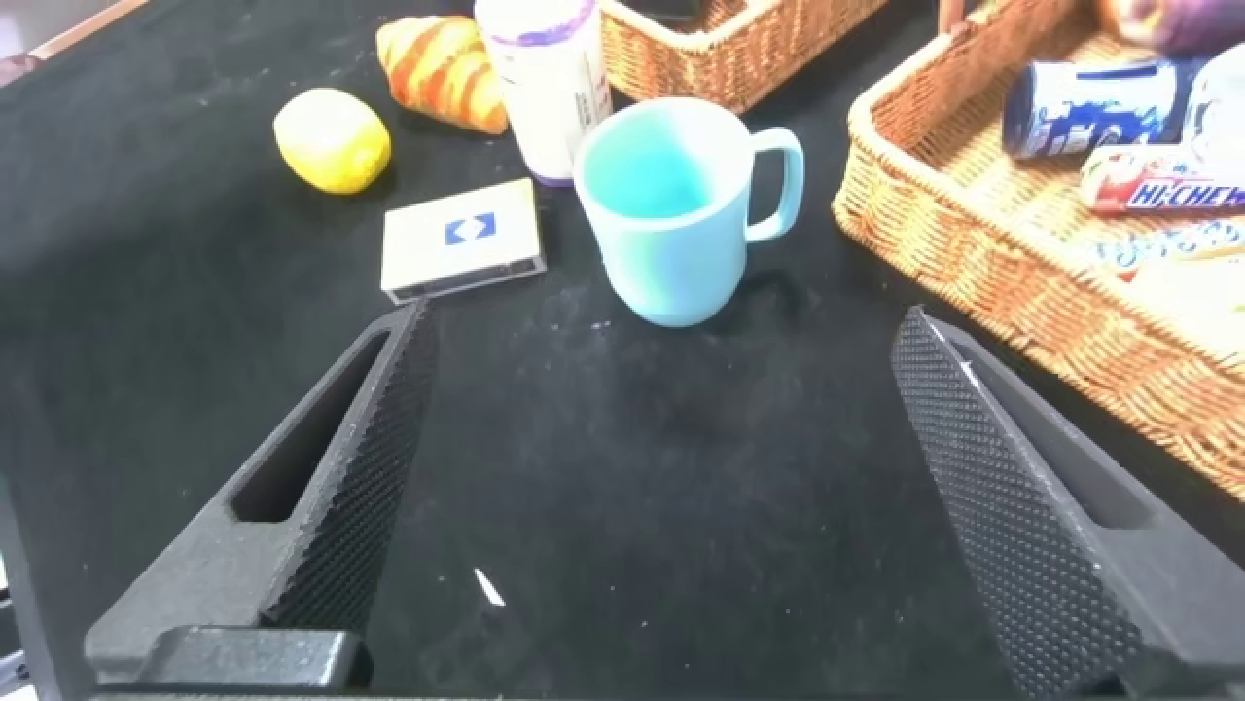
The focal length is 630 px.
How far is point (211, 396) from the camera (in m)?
0.38
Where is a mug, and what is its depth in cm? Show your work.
Pixel: (668, 154)
Edge pixels: (599, 126), (743, 248)
Apparent span = √((743 − 599)² + (248 − 126)²) = 189 px
Actual span ≈ 9.0 cm
Depth = focal length × actual span ÷ apparent span = 630 × 9.0 ÷ 189 = 30.0 cm
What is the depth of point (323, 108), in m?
0.41
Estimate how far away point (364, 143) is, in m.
0.42
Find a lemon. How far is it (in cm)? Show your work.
Pixel: (331, 133)
Edge pixels: (293, 100), (372, 180)
Apparent span = √((372 − 293)² + (180 − 100)²) = 112 px
Actual span ≈ 7.1 cm
Depth = focal length × actual span ÷ apparent span = 630 × 7.1 ÷ 112 = 39.9 cm
